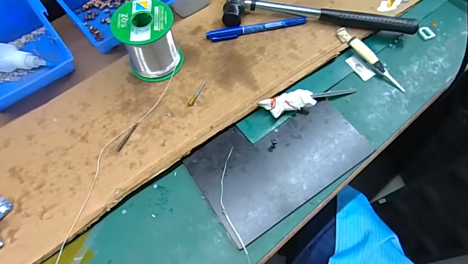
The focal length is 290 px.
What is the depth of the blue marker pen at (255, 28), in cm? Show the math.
Edges: (205, 37), (306, 20)
True size across the line of sight ≈ 14.2 cm
Size in the image = √((306 - 205)² + (37 - 20)²) = 102 px
Depth = focal length × true size / size in the image = 290 × 14.2 / 102 = 40.4 cm
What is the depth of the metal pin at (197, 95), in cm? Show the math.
Edges: (205, 81), (189, 106)
True size across the line of sight ≈ 3.7 cm
Size in the image = √((205 - 189)² + (106 - 81)²) = 30 px
Depth = focal length × true size / size in the image = 290 × 3.7 / 30 = 35.8 cm
